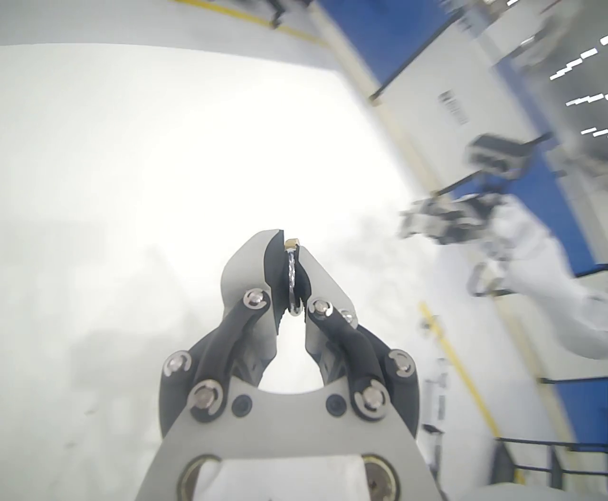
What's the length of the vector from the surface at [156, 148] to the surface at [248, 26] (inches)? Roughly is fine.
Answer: 92 in
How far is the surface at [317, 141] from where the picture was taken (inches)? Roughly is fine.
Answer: About 18 in from the camera.
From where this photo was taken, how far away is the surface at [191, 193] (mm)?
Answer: The surface at [191, 193] sits about 256 mm away.
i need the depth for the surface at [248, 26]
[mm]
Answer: Somewhere near 1777 mm.
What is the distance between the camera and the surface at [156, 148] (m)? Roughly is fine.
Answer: The camera is 0.25 m from the surface at [156, 148].
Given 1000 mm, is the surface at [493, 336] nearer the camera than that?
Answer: No.
